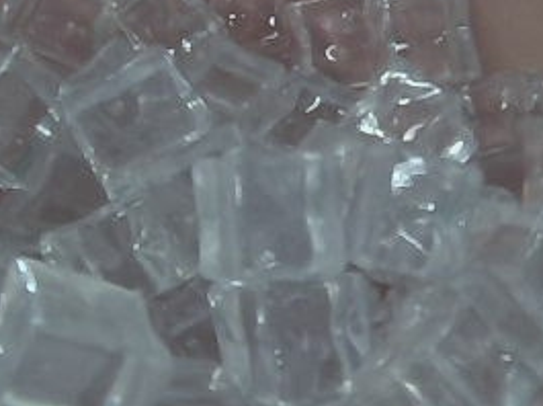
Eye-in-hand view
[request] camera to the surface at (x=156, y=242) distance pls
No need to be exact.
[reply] 7 in
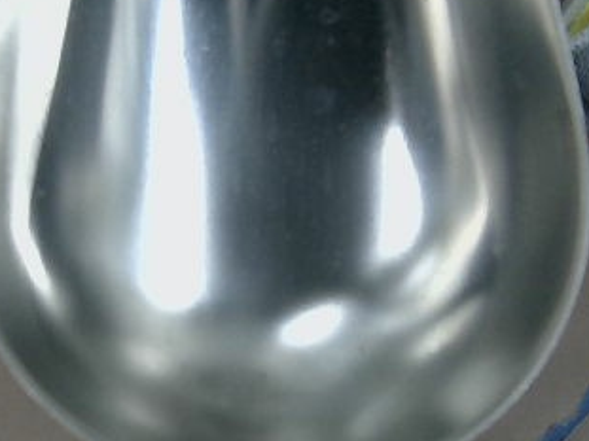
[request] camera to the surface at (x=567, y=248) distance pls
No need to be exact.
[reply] 6 in
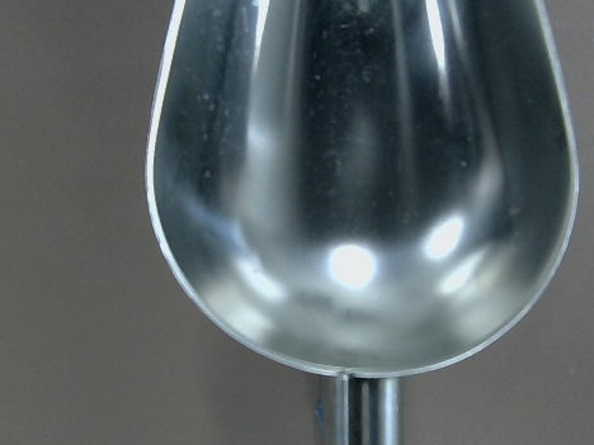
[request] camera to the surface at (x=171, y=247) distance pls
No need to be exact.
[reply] 5 in
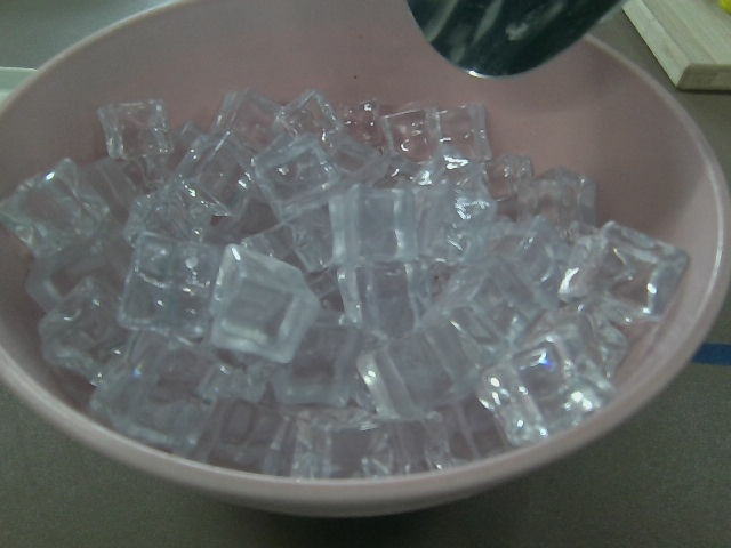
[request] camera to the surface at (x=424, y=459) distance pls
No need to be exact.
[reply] 5 in
